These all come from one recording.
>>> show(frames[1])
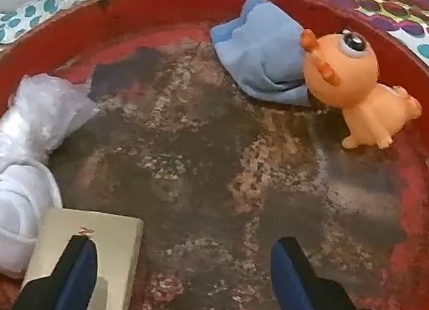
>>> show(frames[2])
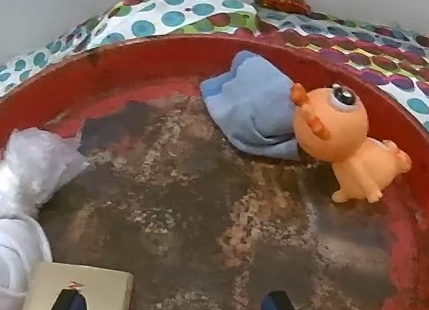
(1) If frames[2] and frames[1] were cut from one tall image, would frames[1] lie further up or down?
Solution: Down.
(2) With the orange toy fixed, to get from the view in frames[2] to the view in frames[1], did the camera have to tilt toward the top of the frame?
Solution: No.
